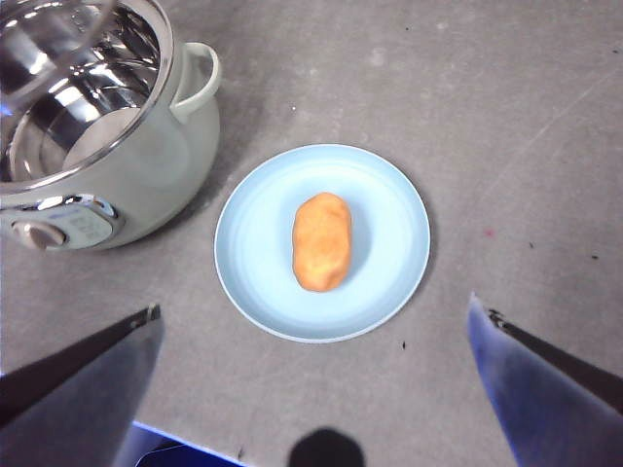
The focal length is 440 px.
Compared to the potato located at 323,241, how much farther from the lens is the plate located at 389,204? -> 6.1 centimeters
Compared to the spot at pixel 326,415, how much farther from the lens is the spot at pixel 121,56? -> 8.4 centimeters
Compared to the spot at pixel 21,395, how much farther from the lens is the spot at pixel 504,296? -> 30.9 centimeters
